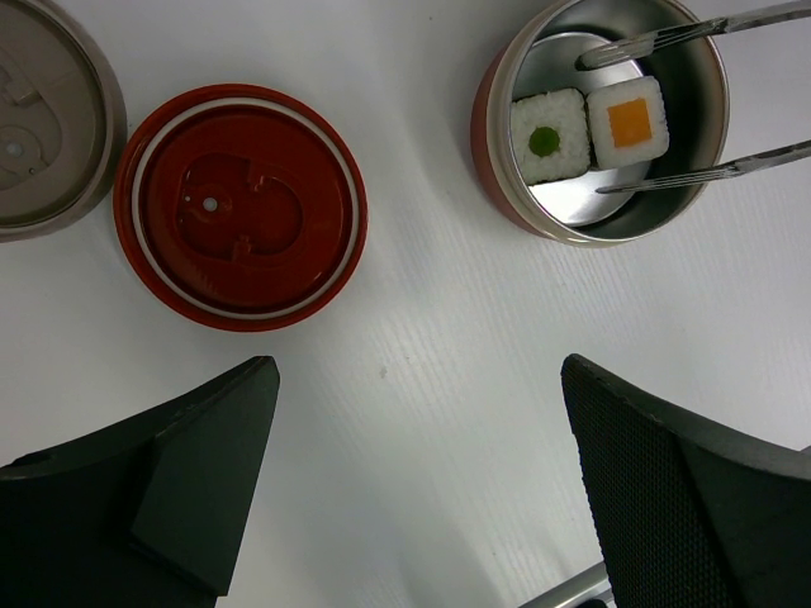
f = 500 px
**If the arm carries something sideways from the red lid at (241, 196) to the sushi at (548, 123), which direction does it move across the picture, right or left?
A) left
B) right**
B

**Which side edge of the frame is the sushi at (548, 123) farthest from: left or right?
A) right
B) left**
B

**After a top-bottom mirror of this image, would the red lid at (241, 196) sit in the right or left half?
A) left
B) right**
A

